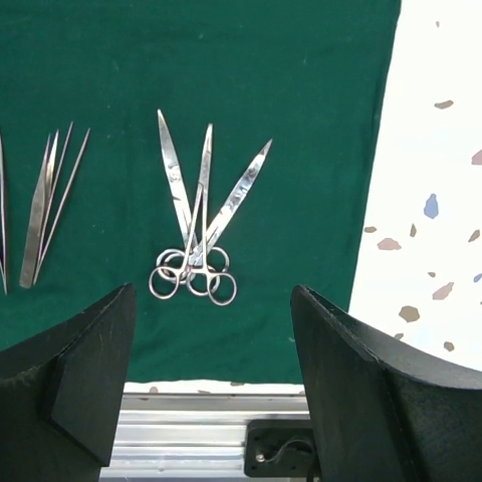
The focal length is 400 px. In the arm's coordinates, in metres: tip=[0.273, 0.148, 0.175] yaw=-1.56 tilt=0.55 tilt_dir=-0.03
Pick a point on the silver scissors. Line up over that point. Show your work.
Silver scissors: at (181, 273)
Going straight down, the gripper lands at: (209, 202)
Offset right in the image: about -0.023 m
Offset up in the image: about -0.059 m
Image right, in the arm's axes = (cos(yaw), sin(yaw)) = (cos(-1.56), sin(-1.56)) = (0.011, -1.000)
Image up, in the arm's axes = (-sin(yaw), cos(yaw)) = (1.000, 0.011)
Move = offset right * image right + offset up * image up = -0.023 * (0.011, -1.000) + (-0.059) * (1.000, 0.011) = (-0.059, 0.022) m
New position = tip + move = (0.273, 0.148) + (-0.059, 0.022) = (0.214, 0.170) m
Length of the move = sqrt((-0.059)^2 + 0.022^2) = 0.063 m
Lined up already (within 0.02 m)? 0.063 >= 0.02, so no
